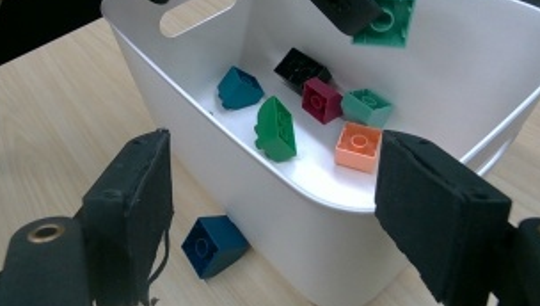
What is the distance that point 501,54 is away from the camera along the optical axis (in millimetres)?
245

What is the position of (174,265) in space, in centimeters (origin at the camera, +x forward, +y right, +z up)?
(29.3, -7.3, -8.6)

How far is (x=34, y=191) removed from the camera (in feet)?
1.130

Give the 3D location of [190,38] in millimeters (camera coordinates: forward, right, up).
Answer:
(344, -73, 105)

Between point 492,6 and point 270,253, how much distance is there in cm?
20.3

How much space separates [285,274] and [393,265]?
7.4 cm

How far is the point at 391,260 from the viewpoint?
0.693ft

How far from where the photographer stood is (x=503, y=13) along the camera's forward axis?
0.232m

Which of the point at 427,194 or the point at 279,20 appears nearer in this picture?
the point at 427,194

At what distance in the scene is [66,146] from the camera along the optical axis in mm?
377

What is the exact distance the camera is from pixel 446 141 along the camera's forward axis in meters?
0.311

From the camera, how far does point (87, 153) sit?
0.369 meters

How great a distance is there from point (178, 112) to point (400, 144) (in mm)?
159

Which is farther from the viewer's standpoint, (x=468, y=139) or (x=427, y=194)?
(x=468, y=139)

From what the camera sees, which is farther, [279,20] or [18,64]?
[18,64]

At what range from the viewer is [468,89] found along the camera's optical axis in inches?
10.86

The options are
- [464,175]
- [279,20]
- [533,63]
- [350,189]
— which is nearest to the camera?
[464,175]

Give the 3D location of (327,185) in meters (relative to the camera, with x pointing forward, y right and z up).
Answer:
(0.325, 0.047, -0.027)

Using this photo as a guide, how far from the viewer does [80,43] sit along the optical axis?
0.493 m

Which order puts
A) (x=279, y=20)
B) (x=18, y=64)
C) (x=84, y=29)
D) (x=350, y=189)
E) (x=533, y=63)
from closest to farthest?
(x=533, y=63)
(x=350, y=189)
(x=279, y=20)
(x=18, y=64)
(x=84, y=29)

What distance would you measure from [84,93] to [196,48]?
0.165 meters

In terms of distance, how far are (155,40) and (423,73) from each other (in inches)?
8.61
